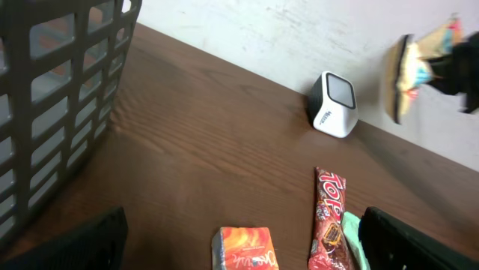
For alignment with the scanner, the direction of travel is right.
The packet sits 37.9 cm from the gripper's fingertips.
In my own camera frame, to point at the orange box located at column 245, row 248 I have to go down.
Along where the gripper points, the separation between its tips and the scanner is 38.0 cm.
